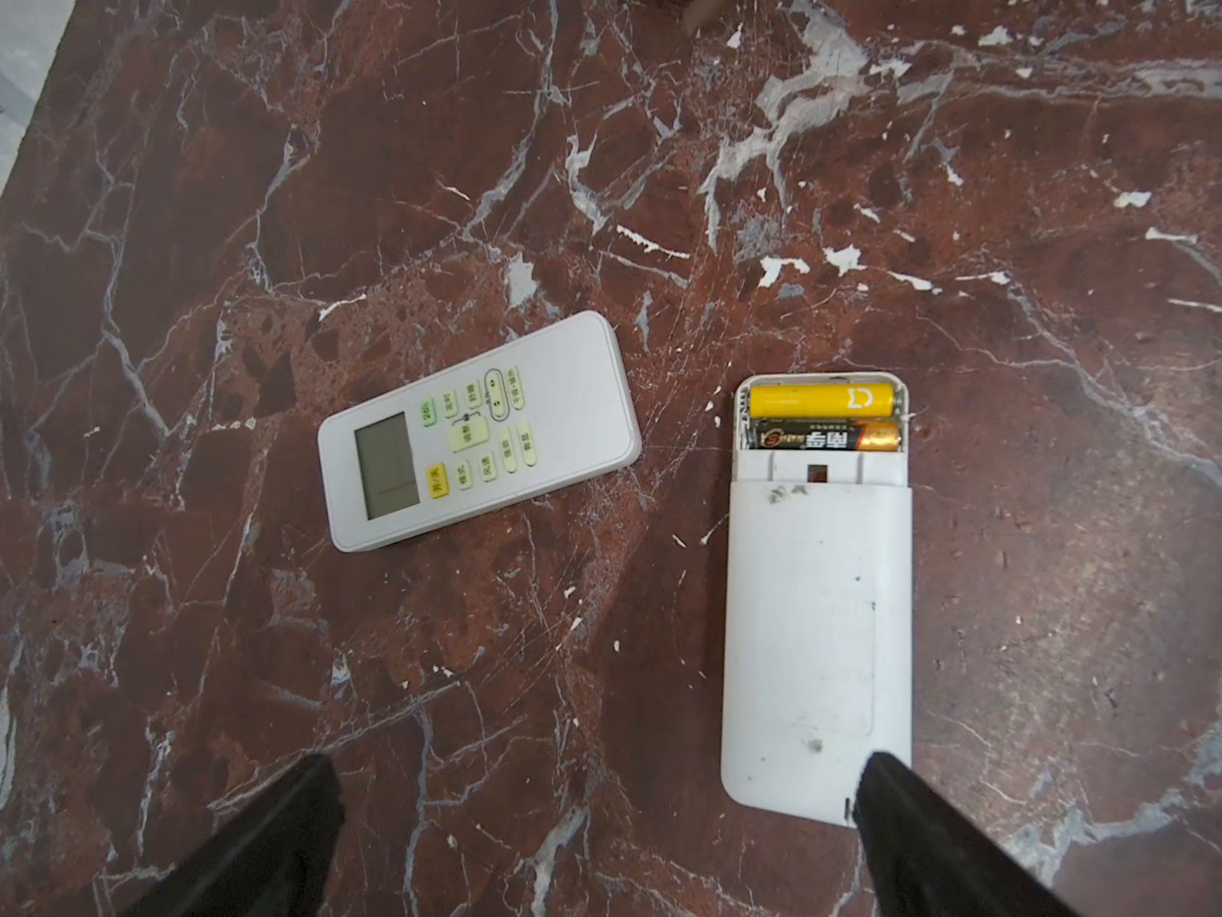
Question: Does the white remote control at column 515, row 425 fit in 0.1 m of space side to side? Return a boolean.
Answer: true

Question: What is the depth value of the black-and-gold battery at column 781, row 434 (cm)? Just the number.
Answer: 17.4

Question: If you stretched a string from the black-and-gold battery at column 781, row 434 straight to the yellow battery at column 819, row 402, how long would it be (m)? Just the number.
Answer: 0.015

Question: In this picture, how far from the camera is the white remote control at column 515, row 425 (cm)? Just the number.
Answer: 20.0

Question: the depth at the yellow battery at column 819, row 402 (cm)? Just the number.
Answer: 17.3

